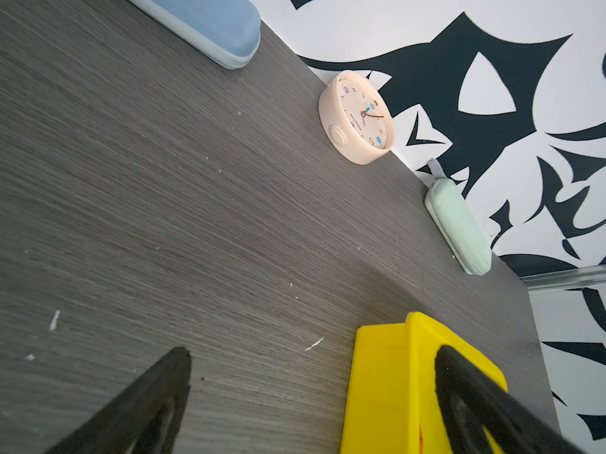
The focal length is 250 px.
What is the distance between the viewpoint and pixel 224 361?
191mm

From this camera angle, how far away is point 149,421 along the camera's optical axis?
0.245 feet

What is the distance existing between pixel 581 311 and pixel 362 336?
2.407 ft

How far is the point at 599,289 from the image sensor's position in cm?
62.5

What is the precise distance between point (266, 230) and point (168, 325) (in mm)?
109

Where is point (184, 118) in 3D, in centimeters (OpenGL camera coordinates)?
(-10.7, 9.2, -22.8)

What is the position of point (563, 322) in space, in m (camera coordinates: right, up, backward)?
(0.661, -0.226, -0.647)

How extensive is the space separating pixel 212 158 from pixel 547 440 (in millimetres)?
246

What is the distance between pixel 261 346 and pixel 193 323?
59 mm

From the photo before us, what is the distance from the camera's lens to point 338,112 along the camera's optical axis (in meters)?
0.330

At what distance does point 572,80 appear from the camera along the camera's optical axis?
34.2 cm

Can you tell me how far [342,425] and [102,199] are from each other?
263 mm

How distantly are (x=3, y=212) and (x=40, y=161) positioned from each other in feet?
0.114

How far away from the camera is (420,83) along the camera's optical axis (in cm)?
38.4

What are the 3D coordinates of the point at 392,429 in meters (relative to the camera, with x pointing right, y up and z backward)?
(0.068, -0.142, -0.194)

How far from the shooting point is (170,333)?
17.5 cm

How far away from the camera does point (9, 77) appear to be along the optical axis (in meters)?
0.161

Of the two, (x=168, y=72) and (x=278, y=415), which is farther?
(x=168, y=72)

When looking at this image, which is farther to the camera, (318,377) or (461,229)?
(461,229)

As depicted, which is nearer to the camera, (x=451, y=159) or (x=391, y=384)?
(x=391, y=384)

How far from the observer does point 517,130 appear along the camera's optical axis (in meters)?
0.413

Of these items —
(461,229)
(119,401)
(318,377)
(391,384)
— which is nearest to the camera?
(119,401)

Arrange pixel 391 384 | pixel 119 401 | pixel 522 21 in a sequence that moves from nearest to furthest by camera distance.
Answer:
1. pixel 119 401
2. pixel 391 384
3. pixel 522 21
